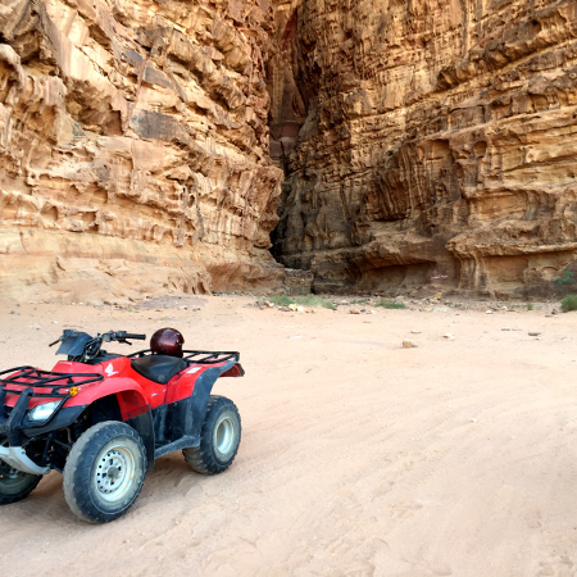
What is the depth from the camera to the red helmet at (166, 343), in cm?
332.0
